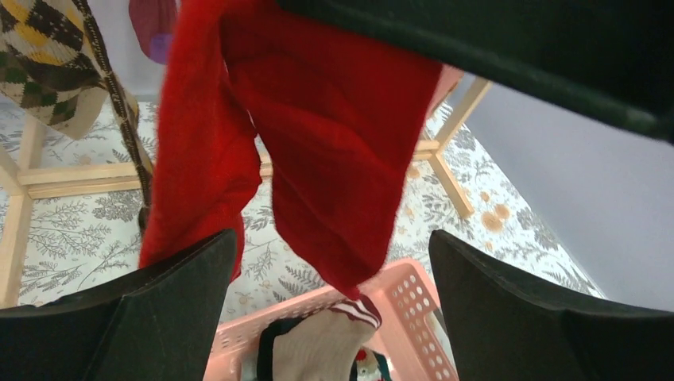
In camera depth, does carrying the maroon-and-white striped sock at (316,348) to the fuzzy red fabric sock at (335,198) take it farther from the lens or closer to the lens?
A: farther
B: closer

B

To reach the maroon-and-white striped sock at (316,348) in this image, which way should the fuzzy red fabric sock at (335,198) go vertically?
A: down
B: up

A

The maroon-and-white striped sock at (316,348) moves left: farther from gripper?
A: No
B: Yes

B

